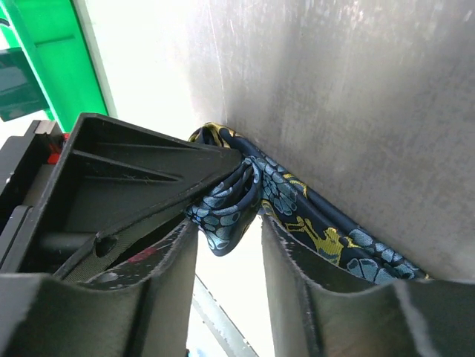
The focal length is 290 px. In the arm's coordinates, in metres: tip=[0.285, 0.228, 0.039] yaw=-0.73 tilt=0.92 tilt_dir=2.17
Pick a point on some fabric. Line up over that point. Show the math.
Fabric: at (261, 187)
Where the gripper would land: (230, 220)
Error right in the picture ≈ 0.004 m
Error up in the picture ≈ 0.015 m
Picture right, in the arm's axes = (cos(yaw), sin(yaw)) = (cos(-0.73), sin(-0.73)) = (0.745, -0.667)
Picture up, in the arm's axes = (-sin(yaw), cos(yaw)) = (0.667, 0.745)
Move = error right × picture right + error up × picture up = 0.004 × (0.745, -0.667) + 0.015 × (0.667, 0.745) = (0.013, 0.009) m
Target = tip + move = (0.285, 0.228) + (0.013, 0.009) = (0.298, 0.237) m
Distance to move = √(0.013² + 0.009²) = 0.016 m
Lined up before moving (within 0.02 m)? 0.016 < 0.02, so yes
